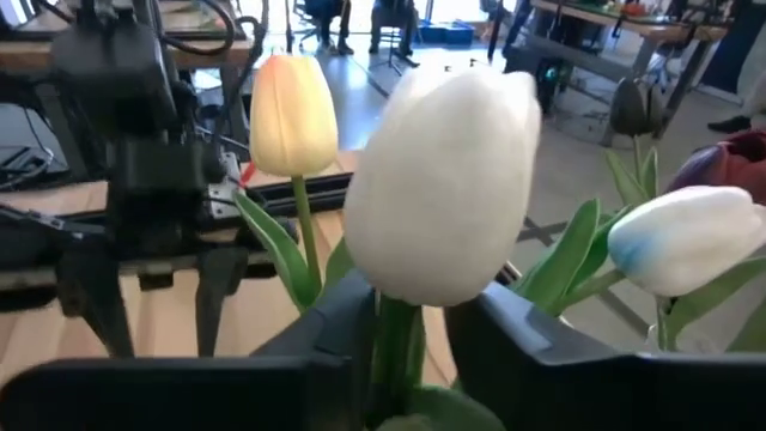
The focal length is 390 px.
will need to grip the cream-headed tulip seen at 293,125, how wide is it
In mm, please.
33 mm wide.
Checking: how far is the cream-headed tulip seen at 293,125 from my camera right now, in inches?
About 6 in.
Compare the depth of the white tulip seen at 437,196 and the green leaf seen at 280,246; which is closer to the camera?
The white tulip, I think.
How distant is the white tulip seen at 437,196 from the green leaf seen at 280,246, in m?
I'd say 0.13 m.
